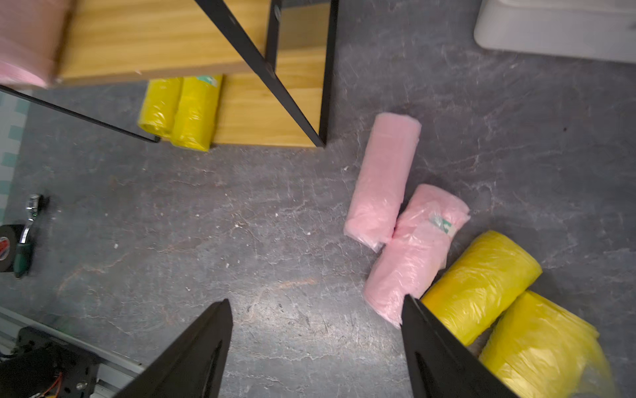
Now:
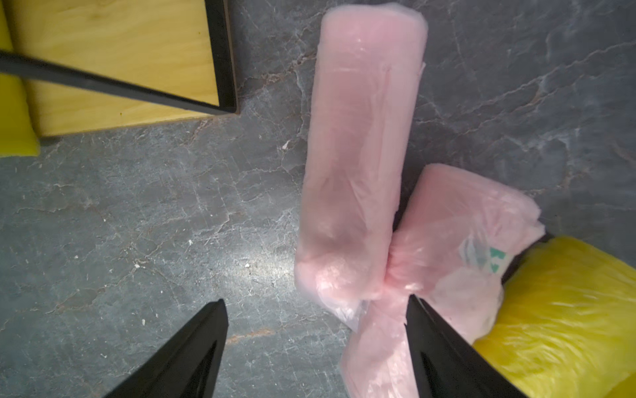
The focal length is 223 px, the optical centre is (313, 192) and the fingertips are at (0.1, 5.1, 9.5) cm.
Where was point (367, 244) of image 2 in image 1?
[386, 214]
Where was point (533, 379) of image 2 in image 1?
[466, 294]
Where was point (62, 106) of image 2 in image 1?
[230, 130]
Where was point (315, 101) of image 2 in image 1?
[368, 147]
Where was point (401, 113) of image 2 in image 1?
[407, 158]
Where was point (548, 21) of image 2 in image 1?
[478, 132]
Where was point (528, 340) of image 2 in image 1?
[464, 274]
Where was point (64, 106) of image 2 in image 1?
[231, 130]
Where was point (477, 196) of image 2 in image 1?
[440, 196]
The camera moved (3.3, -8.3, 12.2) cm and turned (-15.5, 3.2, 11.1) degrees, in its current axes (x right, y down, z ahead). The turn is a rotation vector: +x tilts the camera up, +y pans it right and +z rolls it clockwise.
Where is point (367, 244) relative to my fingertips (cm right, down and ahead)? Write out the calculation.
Same point in image 1: (386, 214)
Lens distortion: small
Without the rotation = (386, 214) rotated by (15.5, -3.2, -11.1) degrees = (371, 140)
Disparity in y = 140 - 244 = -104 px
Pixels from centre = 140 - 192 = -52 px
Depth = (focal length × move down - pixels from centre × move ahead) / disparity = (223 × (-8.3) - (-52) × 12.2) / (-104) = (-1850.9 - (-634.4)) / (-104) = -1216.5 / (-104) = 11.7 cm
Right of the camera = (x - centre x) × depth / focal length = (367 - 313) × 11.7 / 223 = 2.8 cm
Down from the camera = (y - centre y) × depth / focal length = (244 - 192) × 11.7 / 223 = 2.7 cm
From the fingertips = (right, down, depth) - fingertips = (2.8, 2.7, 11.7) - (0.1, 5.1, 9.5) = (2.7, -2.4, 2.2) cm
Would the fingertips close on that exact spot? no
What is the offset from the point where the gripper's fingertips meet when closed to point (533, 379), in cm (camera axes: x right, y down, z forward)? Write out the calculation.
Same point in image 1: (466, 294)
Lens distortion: small
Without the rotation = (466, 294) rotated by (15.5, -3.2, -11.1) degrees = (449, 199)
Disparity in y = 199 - 379 = -180 px
Pixels from centre = 199 - 192 = 7 px
Depth = (focal length × move down - pixels from centre × move ahead) / disparity = (223 × (-8.3) - 7 × 12.2) / (-180) = (-1850.9 - 85.4) / (-180) = -1936.3 / (-180) = 10.8 cm
Right of the camera ≈ 10.7 cm
Down from the camera ≈ 8.5 cm
From the fingertips = (right, down, depth) - fingertips = (10.7, 8.5, 10.8) - (0.1, 5.1, 9.5) = (10.6, 3.4, 1.3) cm
Would the fingertips close on that exact spot? no
